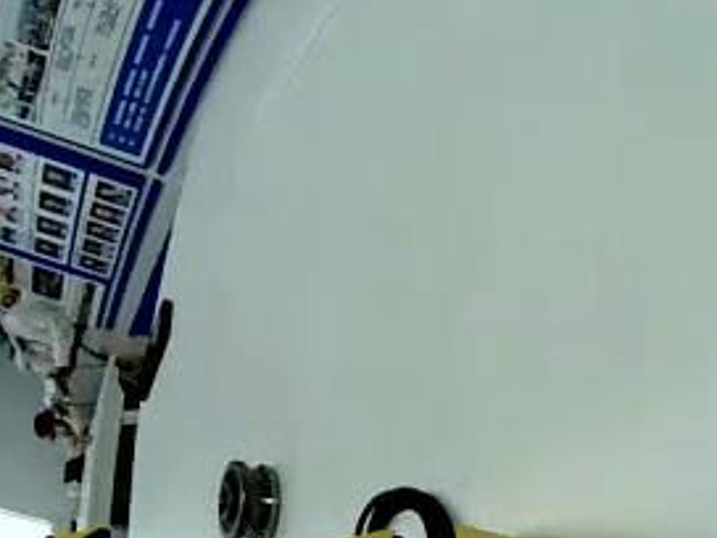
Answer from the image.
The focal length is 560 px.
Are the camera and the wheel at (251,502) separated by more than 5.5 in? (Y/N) Y
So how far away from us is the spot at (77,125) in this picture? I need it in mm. 2545
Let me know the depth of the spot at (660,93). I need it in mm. 115
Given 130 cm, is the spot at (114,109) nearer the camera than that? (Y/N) N
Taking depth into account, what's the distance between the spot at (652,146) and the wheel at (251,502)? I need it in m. 0.217
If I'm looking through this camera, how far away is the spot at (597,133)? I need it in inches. 5.2
